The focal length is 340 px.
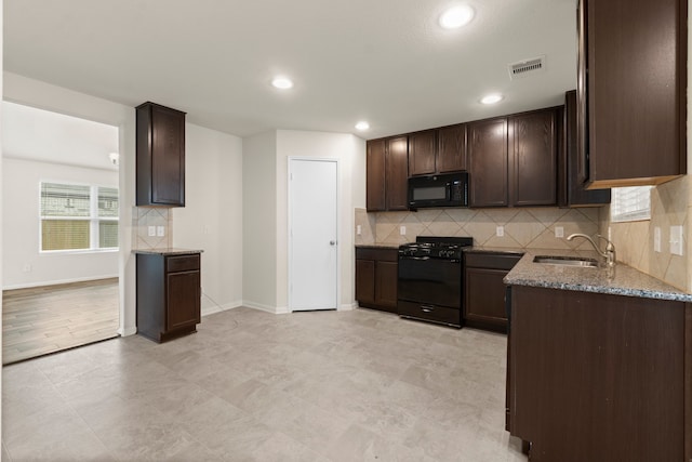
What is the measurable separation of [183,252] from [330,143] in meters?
2.23

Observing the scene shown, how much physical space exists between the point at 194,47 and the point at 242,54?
1.09 ft

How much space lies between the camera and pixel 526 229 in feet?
12.8

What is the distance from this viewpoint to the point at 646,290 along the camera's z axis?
1.45 meters

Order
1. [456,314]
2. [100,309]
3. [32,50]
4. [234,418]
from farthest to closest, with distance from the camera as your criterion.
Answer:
[100,309] → [456,314] → [32,50] → [234,418]

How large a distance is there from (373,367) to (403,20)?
250 cm

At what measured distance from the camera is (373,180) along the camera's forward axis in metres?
4.71

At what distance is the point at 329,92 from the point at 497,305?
2.71 meters

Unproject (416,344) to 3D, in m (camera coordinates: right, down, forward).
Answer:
(0.68, 1.09, 3.25)

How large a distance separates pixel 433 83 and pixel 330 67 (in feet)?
3.03

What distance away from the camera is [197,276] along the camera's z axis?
3.54 m

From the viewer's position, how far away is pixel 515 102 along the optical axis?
3365 millimetres

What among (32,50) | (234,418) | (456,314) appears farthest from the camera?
(456,314)

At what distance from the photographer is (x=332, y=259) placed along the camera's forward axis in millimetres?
4445

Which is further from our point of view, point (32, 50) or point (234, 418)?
point (32, 50)

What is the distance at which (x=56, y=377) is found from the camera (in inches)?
101

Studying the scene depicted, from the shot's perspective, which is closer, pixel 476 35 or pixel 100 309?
pixel 476 35

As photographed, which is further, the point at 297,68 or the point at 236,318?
the point at 236,318

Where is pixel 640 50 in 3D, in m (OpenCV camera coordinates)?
(1.30, -0.80, 1.50)

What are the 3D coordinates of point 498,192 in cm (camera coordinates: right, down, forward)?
(170, -43, 379)

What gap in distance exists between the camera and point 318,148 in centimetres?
440

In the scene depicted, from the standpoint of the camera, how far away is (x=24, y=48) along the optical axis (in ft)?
7.99

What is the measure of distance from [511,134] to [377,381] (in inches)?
115
